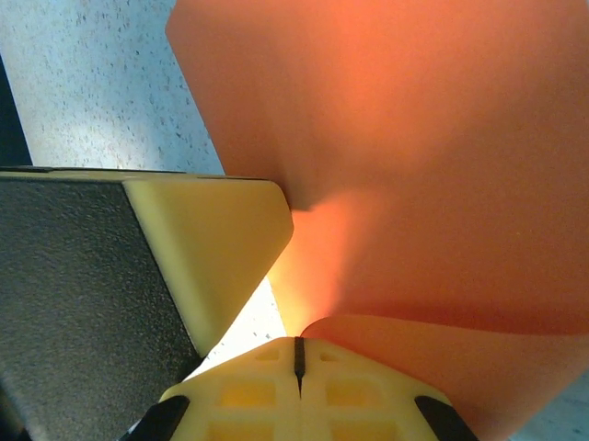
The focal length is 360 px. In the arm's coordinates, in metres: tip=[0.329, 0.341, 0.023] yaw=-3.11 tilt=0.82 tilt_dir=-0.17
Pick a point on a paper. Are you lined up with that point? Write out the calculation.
Paper: at (414, 138)
Spot straight below the gripper: (334, 336)
Error right in the picture: about 0.020 m
Error up in the picture: about 0.055 m
Picture right, in the arm's axes = (cos(yaw), sin(yaw)) = (cos(-3.11), sin(-3.11)) = (-1.000, -0.032)
Picture up, in the arm's axes = (-sin(yaw), cos(yaw)) = (0.032, -1.000)
Move = error right * picture right + error up * picture up = 0.020 * (-1.000, -0.032) + 0.055 * (0.032, -1.000) = (-0.018, -0.056) m
New position = tip + move = (0.329, 0.341) + (-0.018, -0.056) = (0.311, 0.285) m
Length of the move = sqrt((-0.018)^2 + (-0.056)^2) = 0.059 m
Lined up (within 0.02 m)? 0.059 >= 0.02, so no
